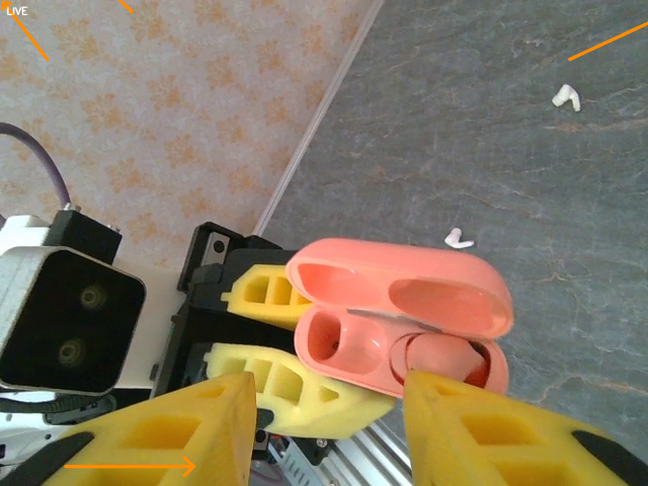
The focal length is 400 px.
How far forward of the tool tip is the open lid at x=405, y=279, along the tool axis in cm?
approx. 1.2 centimeters
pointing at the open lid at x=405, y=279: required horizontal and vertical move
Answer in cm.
right: 1.8 centimeters, up: 2.3 centimeters
